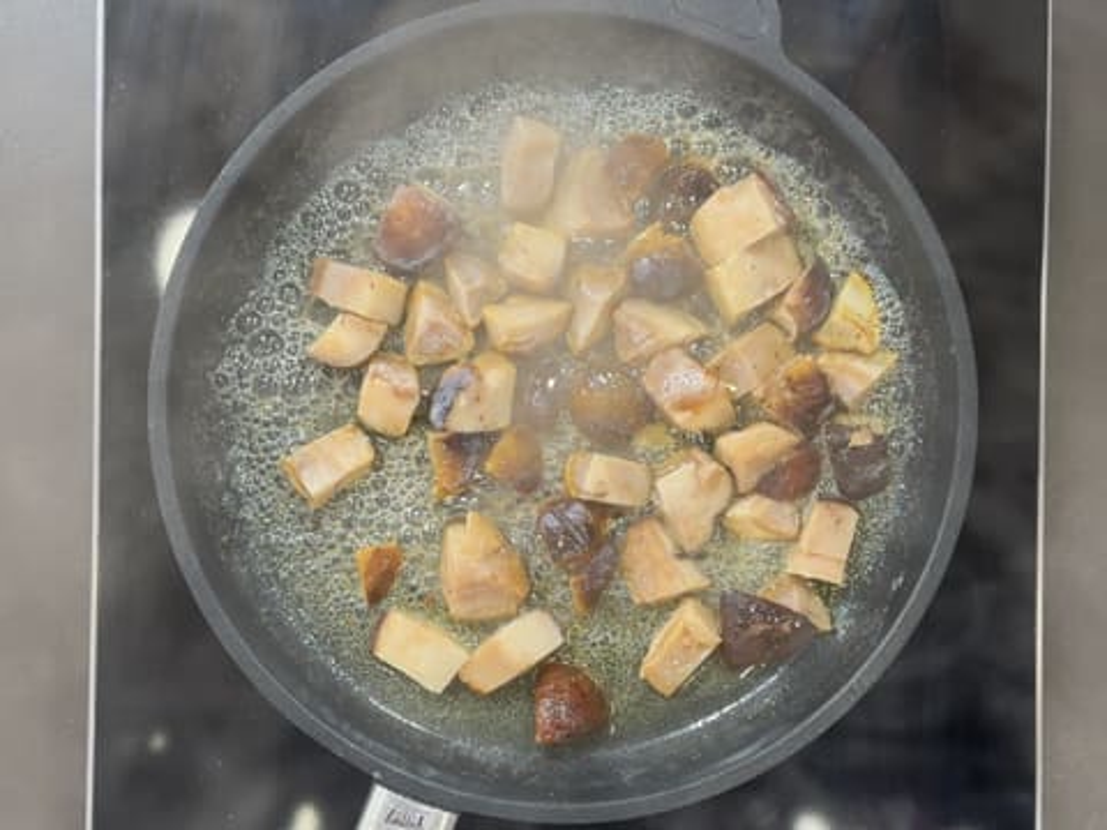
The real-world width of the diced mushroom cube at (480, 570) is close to 1 inch.
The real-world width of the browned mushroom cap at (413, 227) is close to 1 inch.
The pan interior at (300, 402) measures 10 inches across.
